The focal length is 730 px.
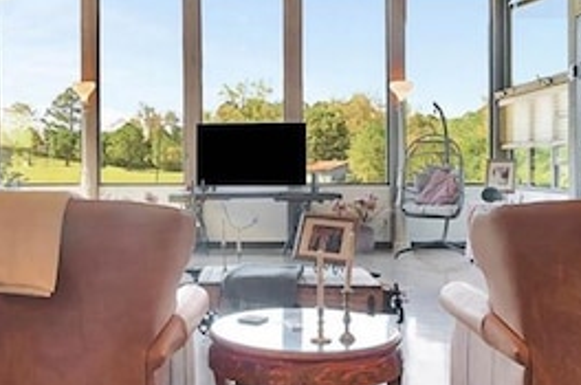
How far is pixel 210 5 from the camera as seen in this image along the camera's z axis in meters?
8.85

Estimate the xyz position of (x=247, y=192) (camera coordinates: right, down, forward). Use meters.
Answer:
(-0.48, -0.01, 7.97)

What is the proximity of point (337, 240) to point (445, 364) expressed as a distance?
158 cm

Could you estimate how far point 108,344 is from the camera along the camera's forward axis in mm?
2291

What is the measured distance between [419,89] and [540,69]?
1443 mm

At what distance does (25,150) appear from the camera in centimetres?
885

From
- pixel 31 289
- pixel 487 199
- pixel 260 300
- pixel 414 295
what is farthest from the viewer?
pixel 487 199

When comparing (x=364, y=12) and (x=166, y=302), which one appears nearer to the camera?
(x=166, y=302)

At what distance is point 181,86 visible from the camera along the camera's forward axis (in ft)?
29.0

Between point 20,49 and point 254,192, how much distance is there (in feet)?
11.7

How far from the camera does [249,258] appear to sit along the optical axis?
27.0ft

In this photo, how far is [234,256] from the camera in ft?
27.5

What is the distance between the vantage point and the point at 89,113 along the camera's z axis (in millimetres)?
8790

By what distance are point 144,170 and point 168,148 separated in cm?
41

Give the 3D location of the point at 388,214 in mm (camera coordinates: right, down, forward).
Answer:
(1168, 254, 8947)

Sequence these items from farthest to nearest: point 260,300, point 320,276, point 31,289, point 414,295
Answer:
point 414,295 → point 260,300 → point 320,276 → point 31,289

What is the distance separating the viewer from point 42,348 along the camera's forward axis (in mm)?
2300

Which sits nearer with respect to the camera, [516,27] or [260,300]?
[260,300]

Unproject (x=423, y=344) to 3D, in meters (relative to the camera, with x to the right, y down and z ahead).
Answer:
(0.78, 0.89, 4.42)

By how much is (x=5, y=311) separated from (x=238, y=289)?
7.24ft

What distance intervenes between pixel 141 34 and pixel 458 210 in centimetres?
435

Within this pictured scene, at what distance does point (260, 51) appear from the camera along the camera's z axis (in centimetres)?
891

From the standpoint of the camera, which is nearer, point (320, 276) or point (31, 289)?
point (31, 289)
